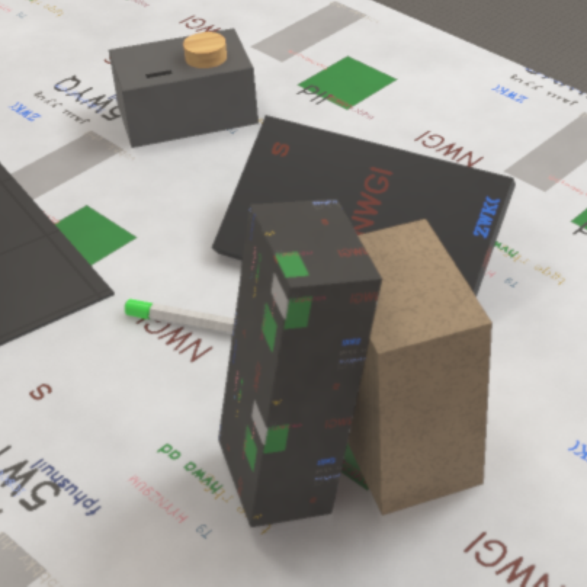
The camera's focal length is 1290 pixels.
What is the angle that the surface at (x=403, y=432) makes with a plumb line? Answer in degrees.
0 deg
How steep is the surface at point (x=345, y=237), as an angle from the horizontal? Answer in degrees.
11 deg
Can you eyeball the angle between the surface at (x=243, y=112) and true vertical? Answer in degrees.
0 deg
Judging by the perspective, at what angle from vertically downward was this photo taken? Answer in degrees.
49 deg
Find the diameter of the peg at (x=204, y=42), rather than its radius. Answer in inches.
0.9 in
